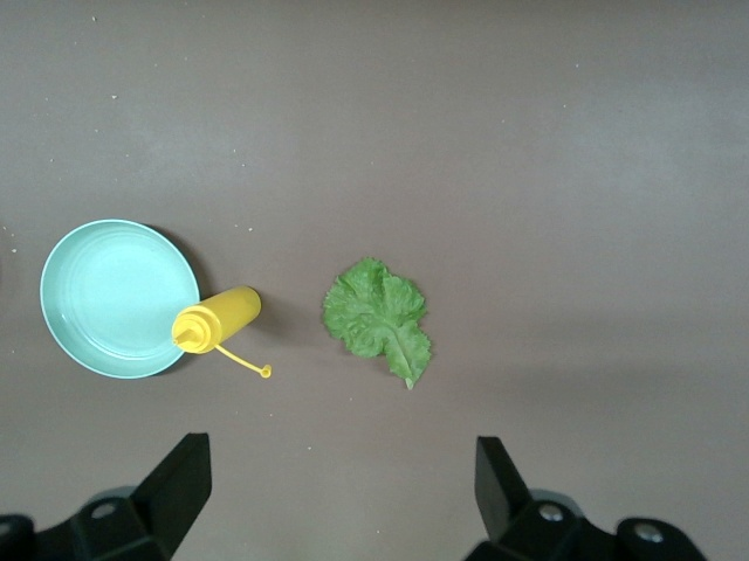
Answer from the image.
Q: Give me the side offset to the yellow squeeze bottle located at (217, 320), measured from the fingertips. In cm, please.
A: 13.9 cm left, approximately.
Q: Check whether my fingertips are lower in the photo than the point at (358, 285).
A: Yes.
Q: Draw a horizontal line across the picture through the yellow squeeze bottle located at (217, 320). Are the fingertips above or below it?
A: In the picture, the fingertips are below the yellow squeeze bottle located at (217, 320).
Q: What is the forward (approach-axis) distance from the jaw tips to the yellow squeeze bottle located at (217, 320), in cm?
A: Around 26.7 cm to go.
